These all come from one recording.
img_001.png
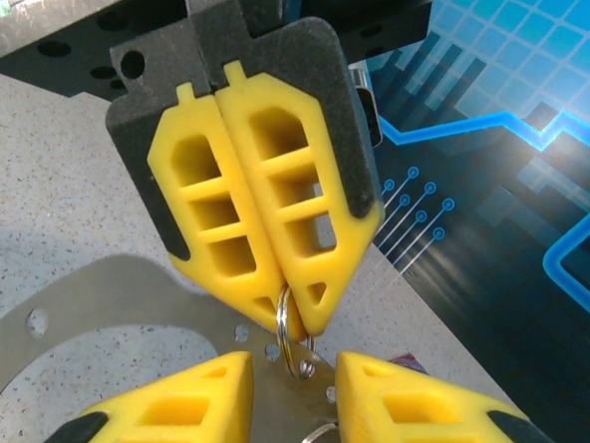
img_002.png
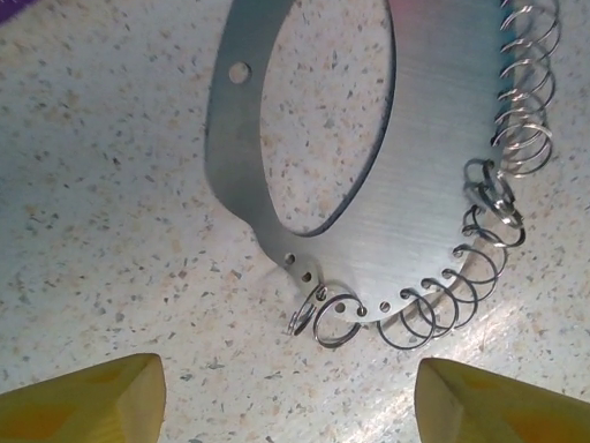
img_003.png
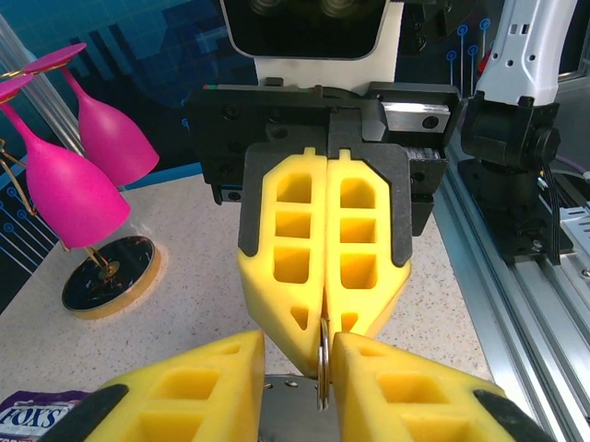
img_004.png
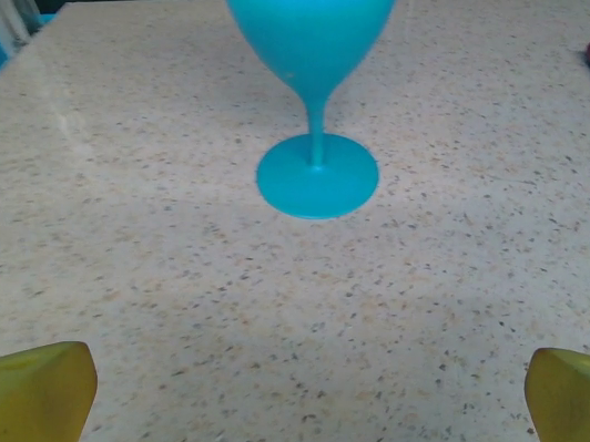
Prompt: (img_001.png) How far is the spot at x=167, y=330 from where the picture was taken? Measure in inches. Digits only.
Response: 12.0

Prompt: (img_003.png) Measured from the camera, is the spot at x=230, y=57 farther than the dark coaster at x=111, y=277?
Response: yes

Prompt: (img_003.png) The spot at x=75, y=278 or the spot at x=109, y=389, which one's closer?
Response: spot at x=109, y=389

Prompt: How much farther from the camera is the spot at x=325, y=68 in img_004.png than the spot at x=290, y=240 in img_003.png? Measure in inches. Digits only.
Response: 3.3

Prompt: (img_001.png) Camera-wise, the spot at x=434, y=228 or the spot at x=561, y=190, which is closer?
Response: spot at x=561, y=190

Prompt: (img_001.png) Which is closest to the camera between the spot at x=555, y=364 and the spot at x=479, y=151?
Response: spot at x=555, y=364

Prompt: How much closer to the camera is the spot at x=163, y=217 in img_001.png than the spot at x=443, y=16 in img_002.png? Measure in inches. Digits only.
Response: 3.8

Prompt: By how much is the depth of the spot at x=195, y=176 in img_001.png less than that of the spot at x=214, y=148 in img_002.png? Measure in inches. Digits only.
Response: 3.4

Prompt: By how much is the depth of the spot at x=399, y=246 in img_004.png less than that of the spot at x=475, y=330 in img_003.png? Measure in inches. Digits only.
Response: 5.1

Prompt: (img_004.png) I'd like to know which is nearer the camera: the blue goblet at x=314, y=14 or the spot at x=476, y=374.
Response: blue goblet at x=314, y=14

